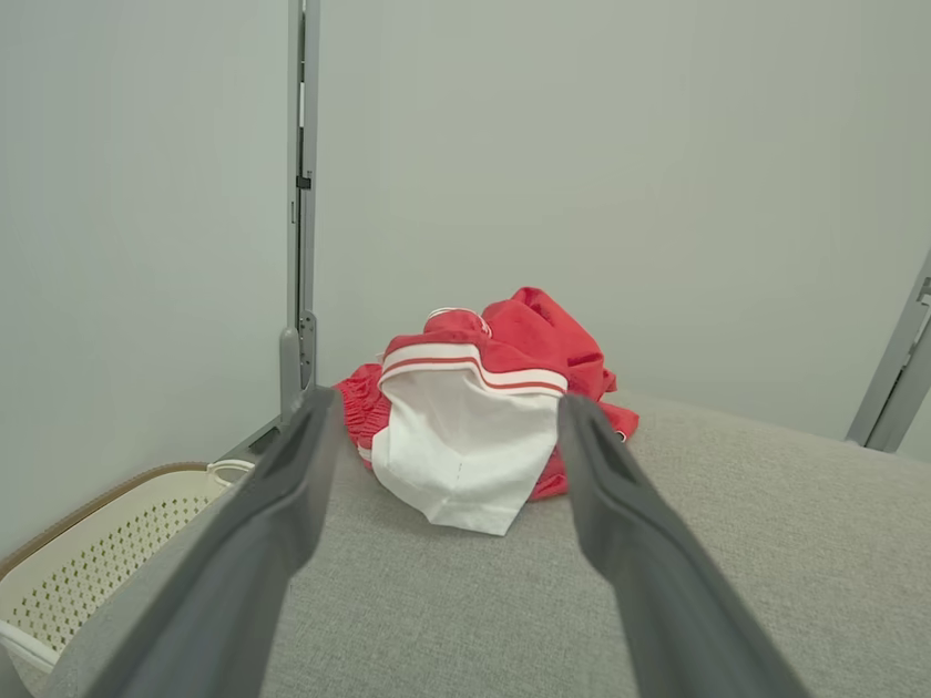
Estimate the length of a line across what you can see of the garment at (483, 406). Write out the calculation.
Physical size ≈ 14.2 cm
Edge pixels: (426, 324), (547, 496)
Size in pixels = √((547 - 426)² + (496 - 324)²) = 210 px
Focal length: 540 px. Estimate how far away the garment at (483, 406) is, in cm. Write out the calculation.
Distance = focal length × physical size / size in pixels = 540 × 14.2 / 210 = 36.5 cm
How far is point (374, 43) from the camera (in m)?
0.860
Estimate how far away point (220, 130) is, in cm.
70.2
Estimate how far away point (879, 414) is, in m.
0.803
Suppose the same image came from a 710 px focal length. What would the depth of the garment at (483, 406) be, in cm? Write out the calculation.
Distance = focal length × physical size / size in pixels = 710 × 14.2 / 210 = 48.0 cm
